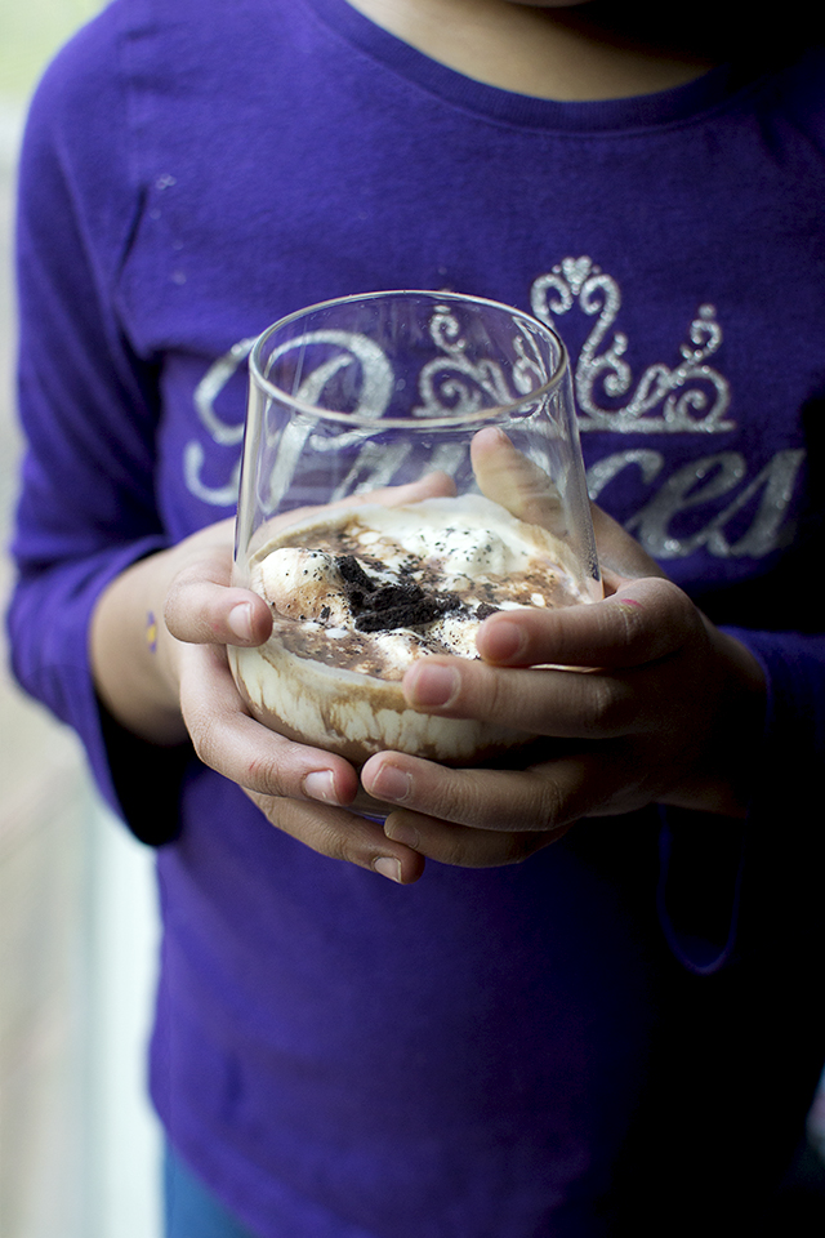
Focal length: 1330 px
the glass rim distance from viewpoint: 32 centimeters.
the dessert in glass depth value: 35 centimeters.
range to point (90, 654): 44 centimeters.
